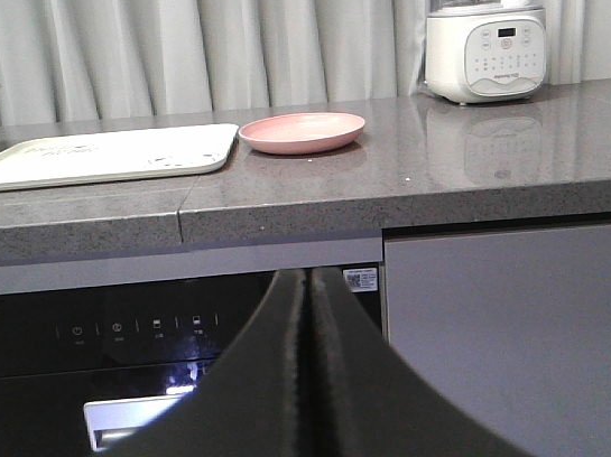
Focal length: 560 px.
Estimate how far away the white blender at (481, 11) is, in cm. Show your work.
Real size ≈ 21.6 cm
Edges: (429, 11), (544, 11)
Size in the image = 544 - 429 = 115 px
Depth = focal length · real size / size in the image = 560 · 21.6 / 115 = 105.2 cm
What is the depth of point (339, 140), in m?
0.80
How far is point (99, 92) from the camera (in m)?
1.25
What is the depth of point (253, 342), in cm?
8.6
